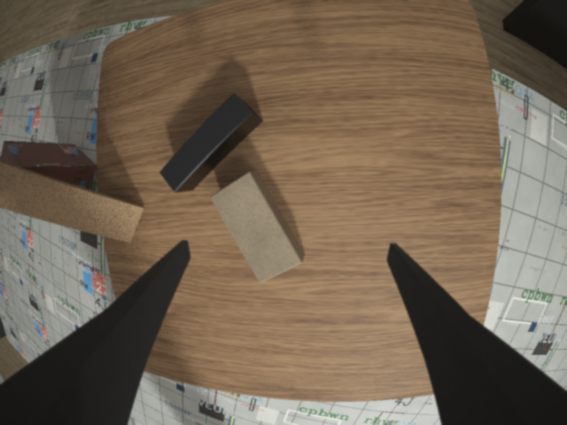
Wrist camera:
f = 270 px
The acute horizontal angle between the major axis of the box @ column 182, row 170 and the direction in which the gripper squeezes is 42°.
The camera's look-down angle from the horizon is 77°.
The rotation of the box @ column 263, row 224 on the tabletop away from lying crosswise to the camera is 60°.
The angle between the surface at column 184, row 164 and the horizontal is 0°.
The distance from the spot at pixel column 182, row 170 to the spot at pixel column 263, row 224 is 7.8 cm.
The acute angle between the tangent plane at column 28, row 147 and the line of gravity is 0°.
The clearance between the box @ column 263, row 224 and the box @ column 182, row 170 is 2.2 cm.
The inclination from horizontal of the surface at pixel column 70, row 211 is 50°.
